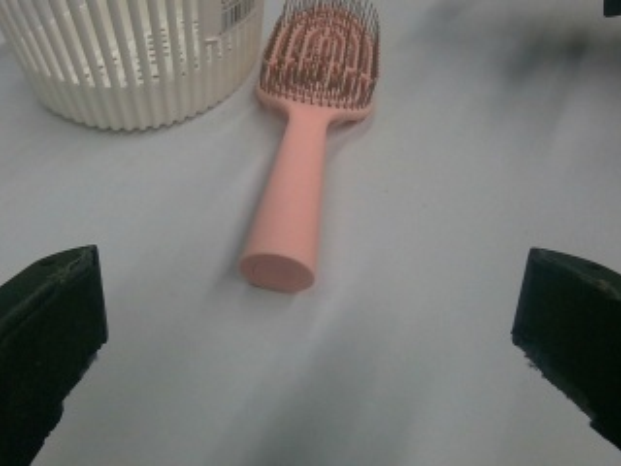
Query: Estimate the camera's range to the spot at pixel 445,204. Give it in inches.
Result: Looking through the camera, the spot at pixel 445,204 is about 9.0 inches away.
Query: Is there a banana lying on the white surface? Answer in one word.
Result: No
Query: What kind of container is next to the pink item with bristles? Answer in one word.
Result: Basket
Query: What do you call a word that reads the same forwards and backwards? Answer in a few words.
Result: A palindrome
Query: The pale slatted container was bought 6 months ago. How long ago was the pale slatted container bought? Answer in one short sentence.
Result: It was bought 6 months ago.
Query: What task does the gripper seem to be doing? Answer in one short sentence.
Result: It seems to be reaching to pick up the hairbrush.
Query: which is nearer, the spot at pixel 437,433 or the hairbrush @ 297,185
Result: Of the spot at pixel 437,433 and the hairbrush @ 297,185, nearest the camera position is the spot at pixel 437,433.
